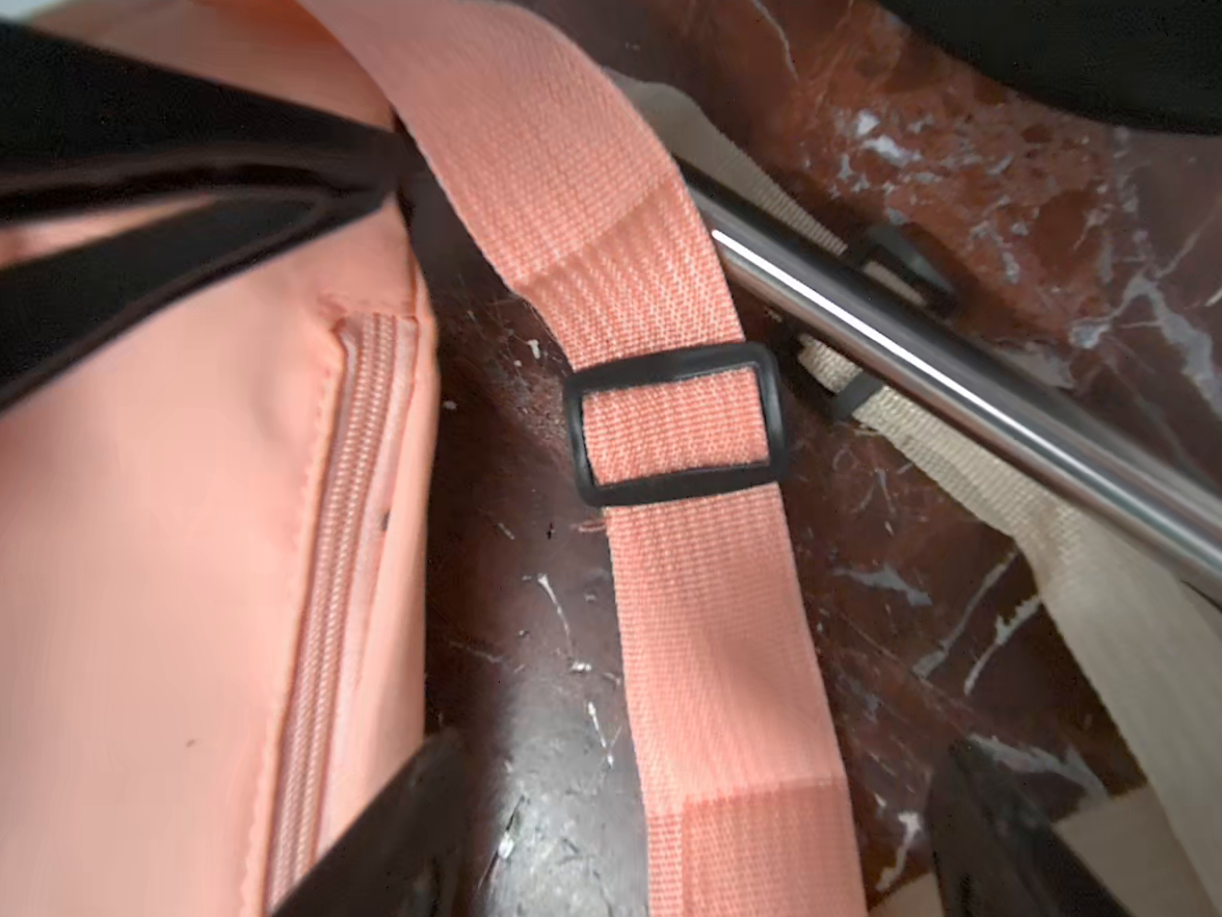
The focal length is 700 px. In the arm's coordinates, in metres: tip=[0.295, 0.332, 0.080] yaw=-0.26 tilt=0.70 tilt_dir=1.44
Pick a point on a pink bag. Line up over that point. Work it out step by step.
Pink bag: at (74, 687)
Spot straight below the gripper: (723, 689)
Gap right in the picture ≈ -0.134 m
Gap up in the picture ≈ -0.001 m
Picture right, in the arm's axes = (cos(yaw), sin(yaw)) = (cos(-0.26), sin(-0.26)) = (0.966, -0.257)
Picture up, in the arm's axes = (-sin(yaw), cos(yaw)) = (0.257, 0.966)
Move = gap right × picture right + gap up × picture up = -0.134 × (0.966, -0.257) + (-0.001) × (0.257, 0.966) = (-0.130, 0.033) m
New position = tip + move = (0.295, 0.332) + (-0.130, 0.033) = (0.165, 0.365) m
Distance to move = √((-0.130)² + 0.033²) = 0.134 m
Lined up to begin with (within 0.02 m)? 0.134 ≥ 0.02, so no
